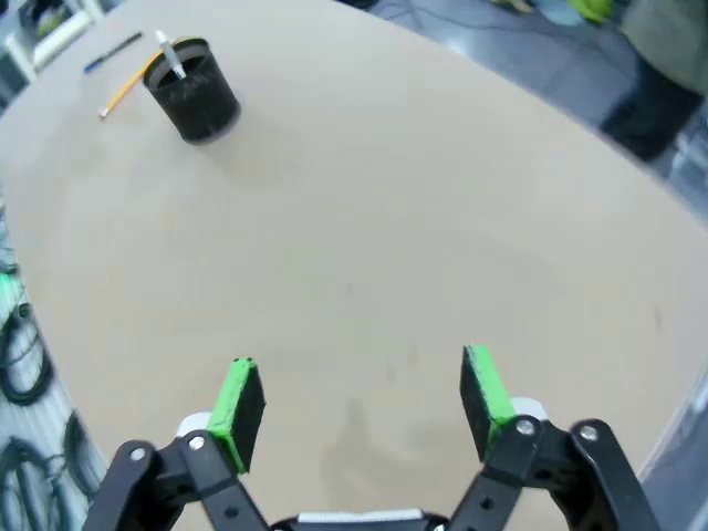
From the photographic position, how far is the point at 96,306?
370mm

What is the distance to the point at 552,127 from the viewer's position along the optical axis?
36.9 centimetres

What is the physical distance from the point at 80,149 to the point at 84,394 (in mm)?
356

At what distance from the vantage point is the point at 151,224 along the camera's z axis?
1.296 ft

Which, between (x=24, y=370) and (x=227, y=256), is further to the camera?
(x=24, y=370)

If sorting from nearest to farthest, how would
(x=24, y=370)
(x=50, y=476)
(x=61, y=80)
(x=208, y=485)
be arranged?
1. (x=208, y=485)
2. (x=50, y=476)
3. (x=24, y=370)
4. (x=61, y=80)

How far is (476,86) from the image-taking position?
15.82 inches

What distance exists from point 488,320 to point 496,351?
2.6 cm

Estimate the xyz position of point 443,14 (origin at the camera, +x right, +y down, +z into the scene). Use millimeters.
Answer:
(460, -1347, 1755)

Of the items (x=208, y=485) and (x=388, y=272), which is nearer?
(x=208, y=485)

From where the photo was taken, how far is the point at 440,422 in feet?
0.94

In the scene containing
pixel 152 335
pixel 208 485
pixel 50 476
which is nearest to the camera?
pixel 208 485

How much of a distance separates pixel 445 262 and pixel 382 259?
0.177ft

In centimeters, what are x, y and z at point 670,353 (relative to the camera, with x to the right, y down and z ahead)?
(28.0, 7.1, 27.1)

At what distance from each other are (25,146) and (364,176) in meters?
0.62

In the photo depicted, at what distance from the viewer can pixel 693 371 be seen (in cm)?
26.1

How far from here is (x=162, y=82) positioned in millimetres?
374

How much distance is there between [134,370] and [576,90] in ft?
6.21

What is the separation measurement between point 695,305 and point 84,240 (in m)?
0.66

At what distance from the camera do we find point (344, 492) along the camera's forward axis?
27.8cm

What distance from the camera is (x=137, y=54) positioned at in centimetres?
54.0

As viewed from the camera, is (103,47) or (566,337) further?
(103,47)

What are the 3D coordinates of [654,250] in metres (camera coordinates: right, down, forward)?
(0.285, -0.022, 0.306)
